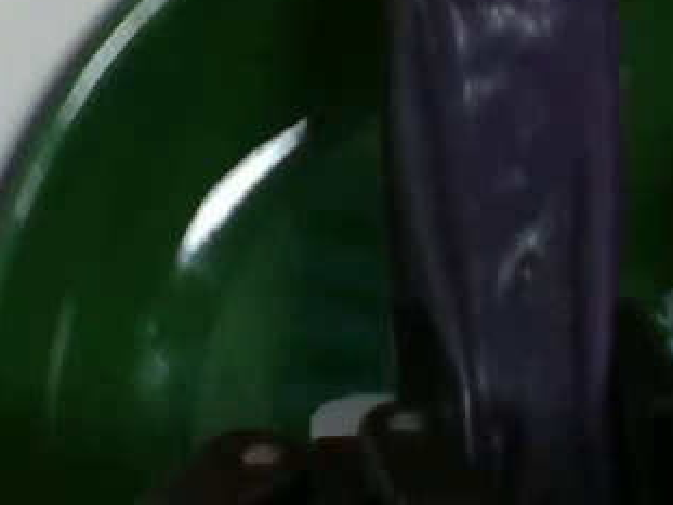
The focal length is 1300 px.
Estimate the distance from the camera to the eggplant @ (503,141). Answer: 18.0 cm.
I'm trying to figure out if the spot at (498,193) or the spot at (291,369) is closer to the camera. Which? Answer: The spot at (498,193).
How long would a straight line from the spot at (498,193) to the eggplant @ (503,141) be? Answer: 0.7 cm.
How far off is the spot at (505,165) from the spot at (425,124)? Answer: 1.3 cm.
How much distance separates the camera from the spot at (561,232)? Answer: 17.8 cm.
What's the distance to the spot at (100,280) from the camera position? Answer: 23.2 cm.
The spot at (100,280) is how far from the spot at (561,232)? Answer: 9.1 cm.
